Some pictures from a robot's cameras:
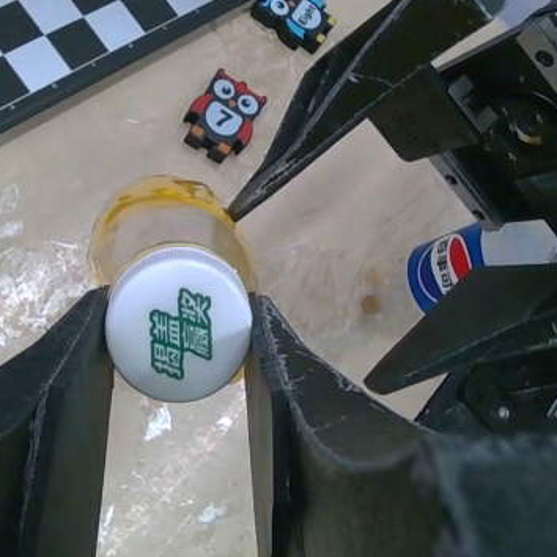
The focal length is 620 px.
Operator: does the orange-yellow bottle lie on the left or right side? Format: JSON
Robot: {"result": "left"}
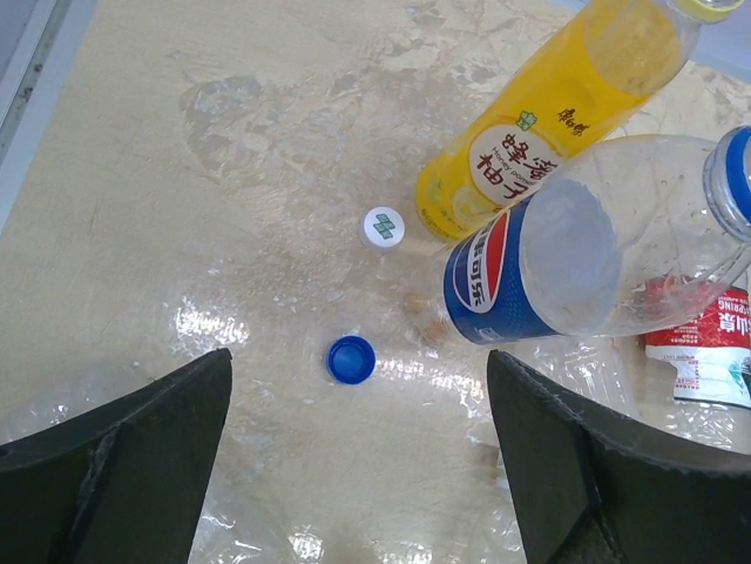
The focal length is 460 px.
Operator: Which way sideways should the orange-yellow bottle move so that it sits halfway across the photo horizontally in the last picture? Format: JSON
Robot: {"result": "left"}
